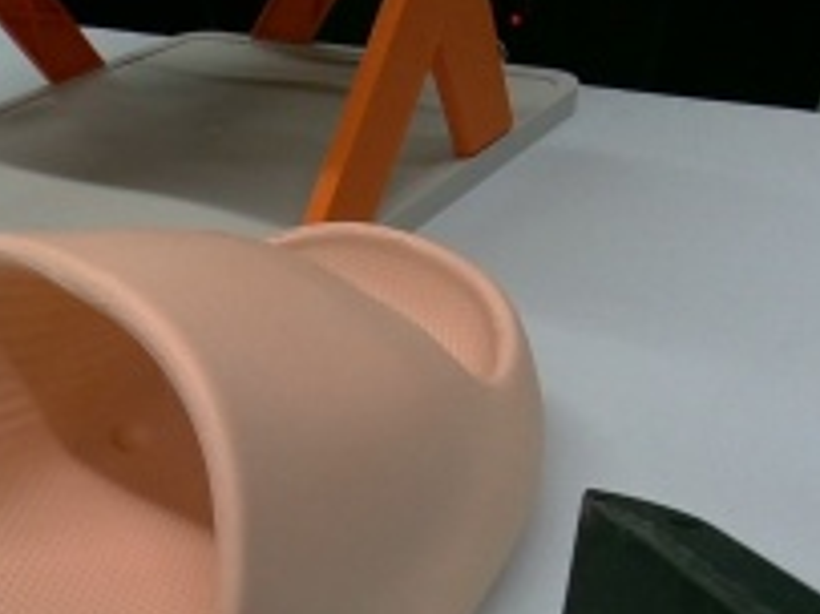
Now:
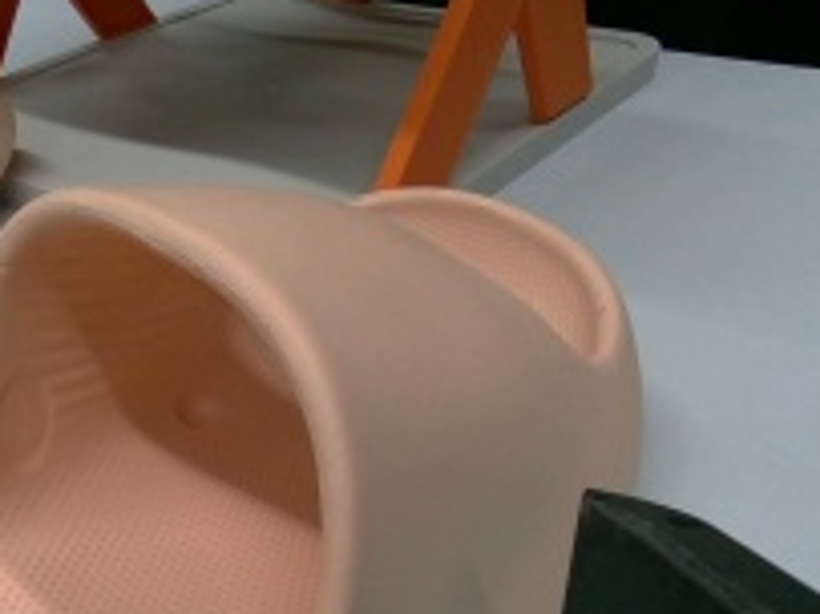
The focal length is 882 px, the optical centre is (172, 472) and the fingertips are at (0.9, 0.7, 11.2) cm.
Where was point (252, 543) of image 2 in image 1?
[178, 559]
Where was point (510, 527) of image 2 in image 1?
[406, 535]
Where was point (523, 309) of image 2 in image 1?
[421, 335]
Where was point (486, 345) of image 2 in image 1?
[382, 370]
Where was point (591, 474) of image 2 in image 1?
[489, 485]
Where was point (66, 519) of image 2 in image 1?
[2, 541]
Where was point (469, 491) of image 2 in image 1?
[361, 503]
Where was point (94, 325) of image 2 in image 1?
[25, 359]
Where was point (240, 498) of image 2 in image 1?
[169, 519]
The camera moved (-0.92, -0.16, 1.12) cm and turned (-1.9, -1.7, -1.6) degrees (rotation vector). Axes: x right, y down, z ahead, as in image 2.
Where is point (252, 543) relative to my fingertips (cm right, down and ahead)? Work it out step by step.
Match in image 1: (178, 559)
Lens distortion: small
Corrected for the turn = (178, 559) rotated by (1.9, 1.7, 1.6) degrees = (202, 530)
Parallax in x = 202 - 252 = -50 px
Pixels from centre = 202 - 172 = 30 px
Depth = (focal length * move right - pixels from centre * move ahead) / parallax = (882 * (-0.92) - 30 * 1.12) / (-50) = (-811.44 - 33.6) / (-50) = -845.04 / (-50) = 16.9 cm
Right of the camera = (x - centre x) * depth / focal length = (252 - 172) * 16.9 / 882 = 1.5 cm
Down from the camera = (y - centre y) * depth / focal length = (543 - 472) * 16.9 / 882 = 1.4 cm
Offset = (right, down, depth) - fingertips = (1.5, 1.4, 16.9) - (0.9, 0.7, 11.2) = (0.6, 0.7, 5.7) cm
Between the fingers? no
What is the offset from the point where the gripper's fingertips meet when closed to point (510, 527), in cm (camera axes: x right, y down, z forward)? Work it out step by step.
Match in image 1: (406, 535)
Lens distortion: small
Corrected for the turn = (406, 535) rotated by (1.9, 1.7, 1.6) degrees = (432, 513)
Parallax in x = 432 - 510 = -78 px
Pixels from centre = 432 - 172 = 260 px
Depth = (focal length * move right - pixels from centre * move ahead) / parallax = (882 * (-0.92) - 260 * 1.12) / (-78) = (-811.44 - 291.2) / (-78) = -1102.64 / (-78) = 14.1 cm
Right of the camera = (x - centre x) * depth / focal length = (510 - 172) * 14.1 / 882 = 5.4 cm
Down from the camera = (y - centre y) * depth / focal length = (527 - 472) * 14.1 / 882 = 0.9 cm
Offset = (right, down, depth) - fingertips = (5.4, 0.9, 14.1) - (0.9, 0.7, 11.2) = (4.5, 0.2, 2.9) cm
Between the fingers? no
